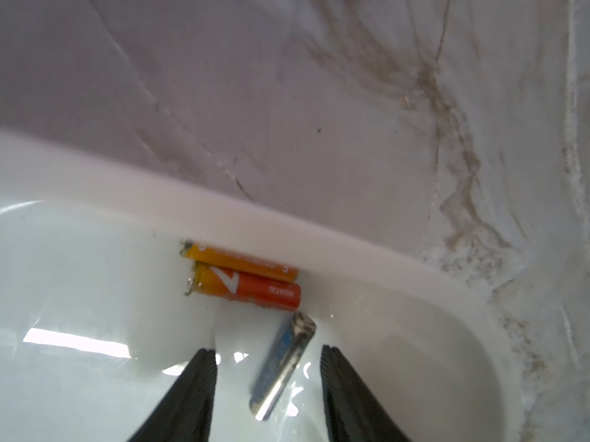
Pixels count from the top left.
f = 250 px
Prompt: What size is the blue battery at <283, 367> along its longest edge?
Response: 1.9 inches

Prompt: What's the blue battery at <283, 367>'s width?
Response: 0.5 inches

